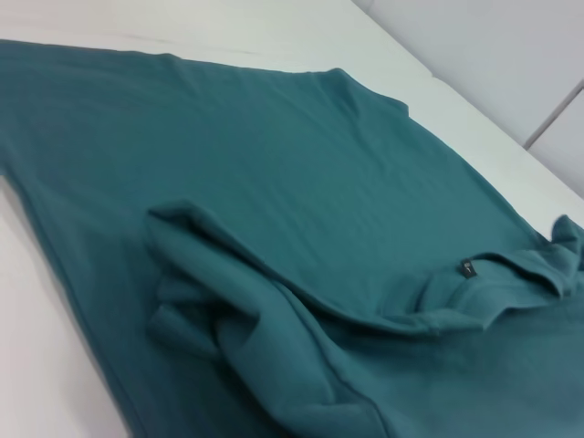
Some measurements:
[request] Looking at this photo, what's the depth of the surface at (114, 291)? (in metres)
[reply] 0.279 m
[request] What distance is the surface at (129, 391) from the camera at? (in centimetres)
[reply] 24.5 cm
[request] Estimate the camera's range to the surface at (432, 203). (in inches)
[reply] 20.7 in
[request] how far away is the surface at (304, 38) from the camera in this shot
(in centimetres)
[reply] 74.6 cm
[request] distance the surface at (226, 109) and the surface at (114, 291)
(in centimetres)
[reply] 23.4 cm
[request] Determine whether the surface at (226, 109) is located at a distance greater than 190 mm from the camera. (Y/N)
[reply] Y
